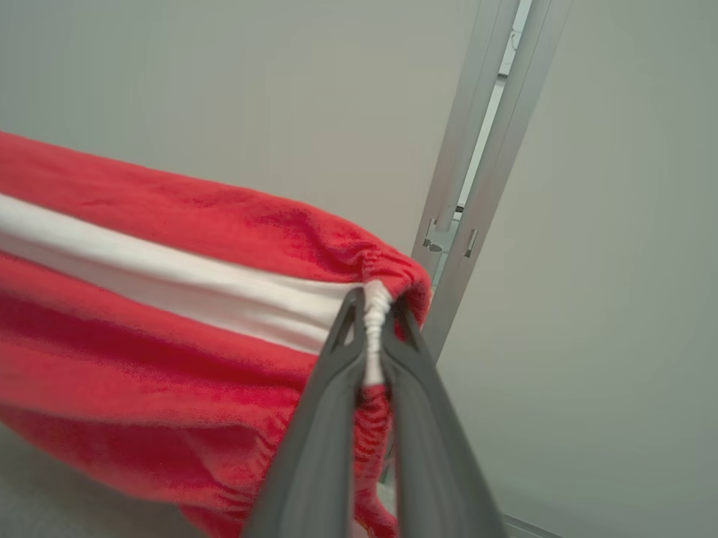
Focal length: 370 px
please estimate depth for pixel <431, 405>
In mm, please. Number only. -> 66
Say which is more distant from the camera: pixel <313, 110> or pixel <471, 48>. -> pixel <313, 110>
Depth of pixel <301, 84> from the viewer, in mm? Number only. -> 414
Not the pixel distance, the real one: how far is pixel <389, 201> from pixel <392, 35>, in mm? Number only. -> 172
